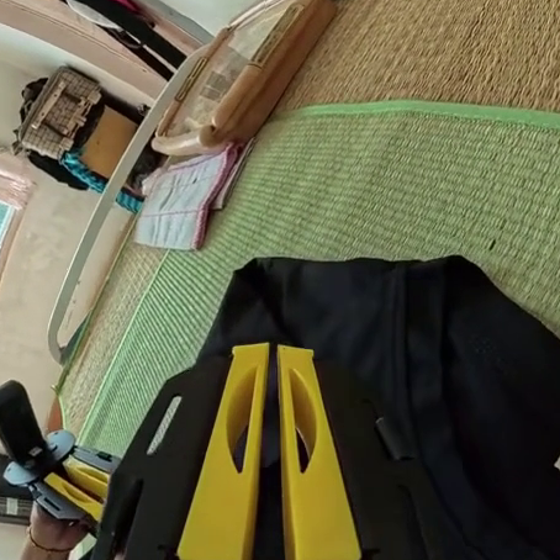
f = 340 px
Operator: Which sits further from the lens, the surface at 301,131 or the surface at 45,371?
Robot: surface at 45,371
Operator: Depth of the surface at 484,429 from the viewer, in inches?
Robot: 6.7
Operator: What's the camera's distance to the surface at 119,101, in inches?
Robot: 93.5
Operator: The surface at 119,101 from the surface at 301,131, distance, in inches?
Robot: 100.5
